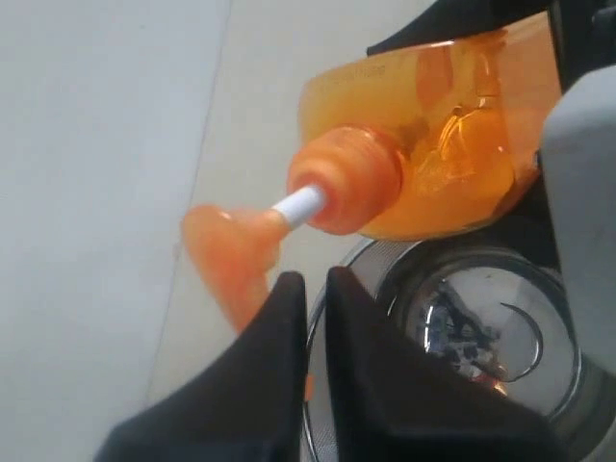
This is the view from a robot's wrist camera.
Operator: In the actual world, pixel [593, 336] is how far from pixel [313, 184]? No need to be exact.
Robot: approx 8 cm
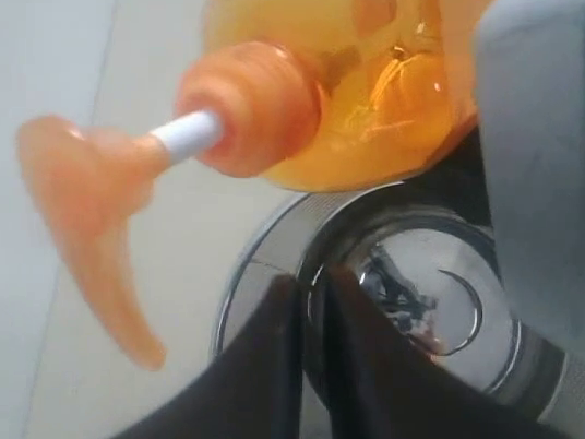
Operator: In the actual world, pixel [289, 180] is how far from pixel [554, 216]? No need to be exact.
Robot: approx 9 cm
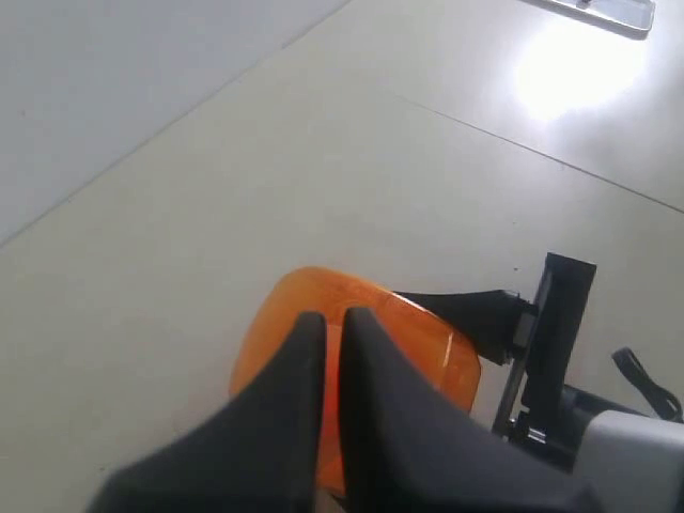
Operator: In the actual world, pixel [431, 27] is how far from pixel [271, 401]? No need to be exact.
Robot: approx 66 cm
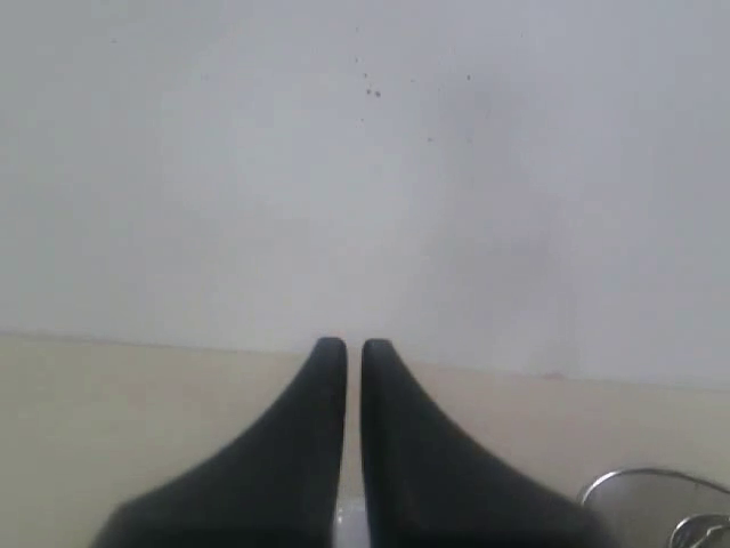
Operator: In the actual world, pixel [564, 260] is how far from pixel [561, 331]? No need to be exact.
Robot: approx 10 cm
